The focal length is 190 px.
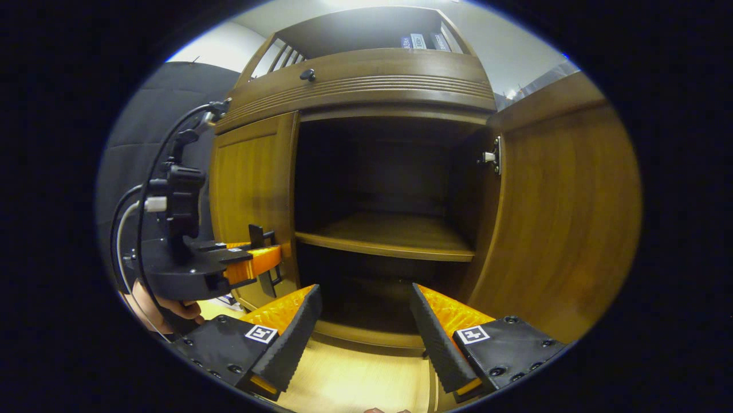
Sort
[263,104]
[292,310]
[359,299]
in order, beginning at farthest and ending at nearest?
[359,299], [263,104], [292,310]

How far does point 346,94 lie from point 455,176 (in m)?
0.33

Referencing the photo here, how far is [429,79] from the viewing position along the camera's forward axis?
6.88 inches

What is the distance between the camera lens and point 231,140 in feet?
0.82

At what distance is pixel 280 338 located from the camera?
2.48 inches

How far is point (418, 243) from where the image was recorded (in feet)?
0.92

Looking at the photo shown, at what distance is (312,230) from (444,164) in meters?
0.41

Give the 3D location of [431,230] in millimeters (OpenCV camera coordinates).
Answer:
(130, 45, 357)

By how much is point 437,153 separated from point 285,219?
0.45m

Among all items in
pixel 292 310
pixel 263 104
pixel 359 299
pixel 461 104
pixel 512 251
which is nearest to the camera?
pixel 292 310

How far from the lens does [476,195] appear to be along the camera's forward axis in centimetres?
25.3

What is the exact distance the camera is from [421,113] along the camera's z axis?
195 millimetres

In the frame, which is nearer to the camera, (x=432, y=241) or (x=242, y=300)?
(x=432, y=241)

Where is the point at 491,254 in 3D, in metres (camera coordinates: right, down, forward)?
(0.153, 0.061, 0.185)

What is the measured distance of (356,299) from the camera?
19.10 inches

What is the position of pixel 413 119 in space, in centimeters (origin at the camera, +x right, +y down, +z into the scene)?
(6.3, -14.1, 21.6)

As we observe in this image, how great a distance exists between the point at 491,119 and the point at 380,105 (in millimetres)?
147

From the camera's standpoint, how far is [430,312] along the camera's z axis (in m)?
0.09

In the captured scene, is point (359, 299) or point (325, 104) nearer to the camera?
point (325, 104)

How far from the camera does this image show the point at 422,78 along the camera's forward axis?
177mm

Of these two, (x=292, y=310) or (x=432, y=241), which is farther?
(x=432, y=241)

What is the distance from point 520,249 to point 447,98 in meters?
0.21

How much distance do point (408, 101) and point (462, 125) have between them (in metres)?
0.09
